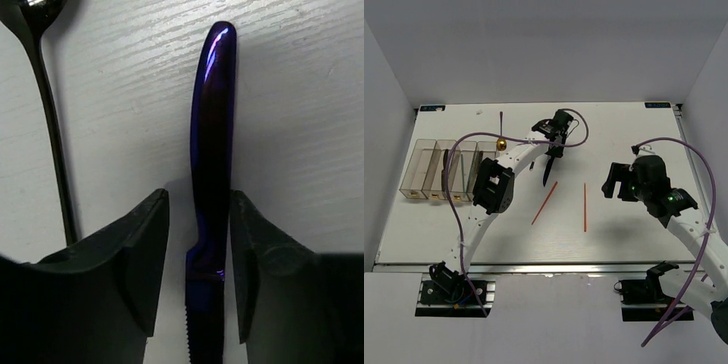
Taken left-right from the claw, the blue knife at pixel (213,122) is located 7 mm to the right.
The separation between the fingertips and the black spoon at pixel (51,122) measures 70 mm.
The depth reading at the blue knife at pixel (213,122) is 134 mm.
